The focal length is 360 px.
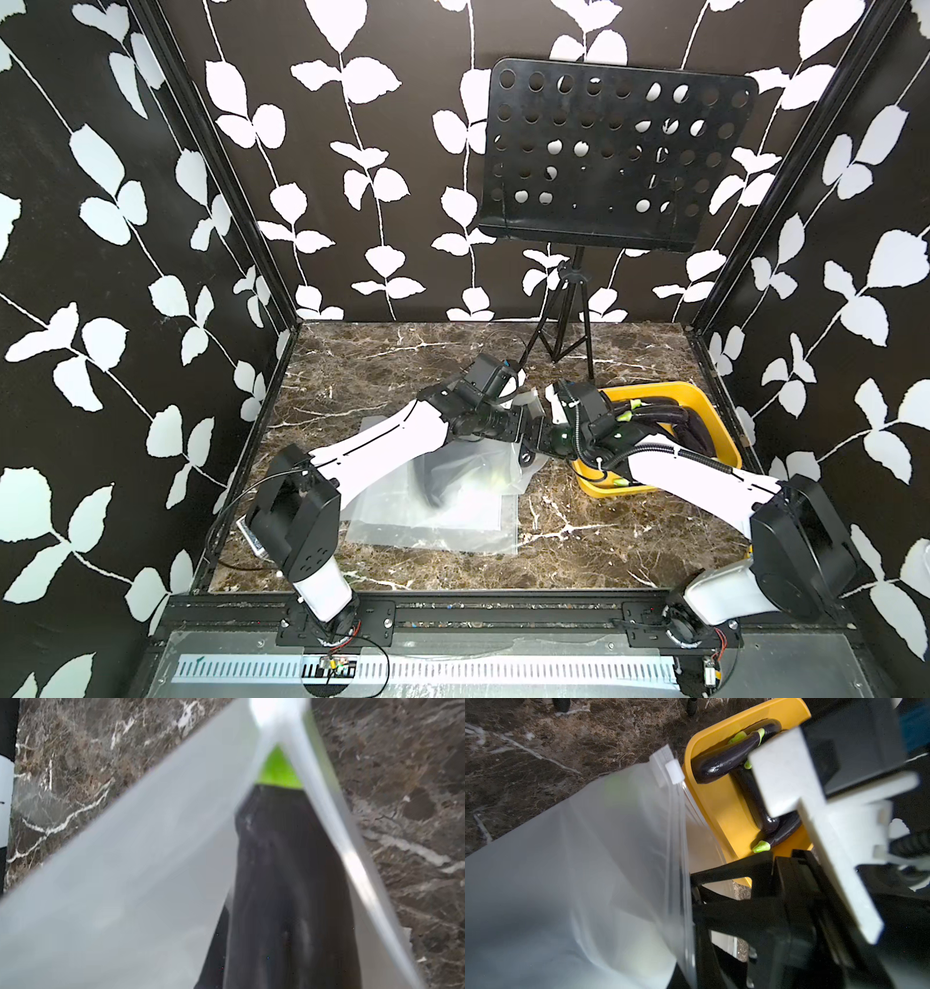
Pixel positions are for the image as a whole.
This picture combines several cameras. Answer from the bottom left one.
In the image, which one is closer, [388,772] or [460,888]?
[460,888]

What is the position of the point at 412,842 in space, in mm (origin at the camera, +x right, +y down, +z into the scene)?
(95, 0, 181)

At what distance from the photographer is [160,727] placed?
361 millimetres

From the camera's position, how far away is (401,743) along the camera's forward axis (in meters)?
0.196

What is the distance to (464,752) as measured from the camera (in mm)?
172

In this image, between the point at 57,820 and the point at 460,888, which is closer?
the point at 460,888

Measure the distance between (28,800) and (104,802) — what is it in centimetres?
20.4

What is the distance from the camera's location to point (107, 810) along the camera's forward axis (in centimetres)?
39.7

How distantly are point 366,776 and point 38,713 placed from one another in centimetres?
50.8

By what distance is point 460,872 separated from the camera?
0.530 ft

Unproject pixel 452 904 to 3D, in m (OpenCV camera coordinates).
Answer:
(0.109, 0.028, 0.161)

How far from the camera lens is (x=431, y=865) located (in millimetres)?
172

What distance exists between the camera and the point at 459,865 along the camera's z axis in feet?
0.534

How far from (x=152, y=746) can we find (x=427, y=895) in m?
0.278

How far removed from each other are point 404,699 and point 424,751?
3.3cm

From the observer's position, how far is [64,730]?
503mm

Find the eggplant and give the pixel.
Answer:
[289,935]
